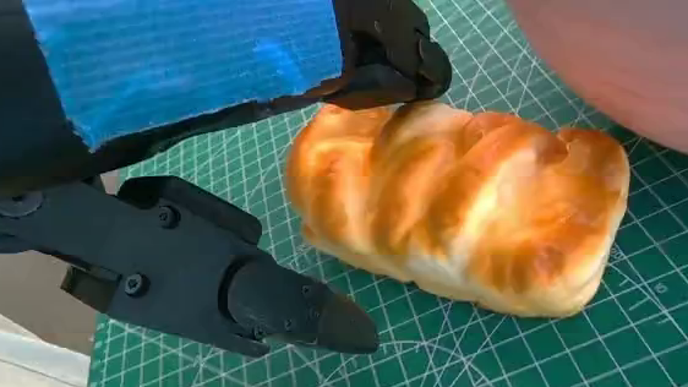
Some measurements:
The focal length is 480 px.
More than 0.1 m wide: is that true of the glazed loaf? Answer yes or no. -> no
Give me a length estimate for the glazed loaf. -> 0.11 m
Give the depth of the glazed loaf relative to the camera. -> 0.14 m
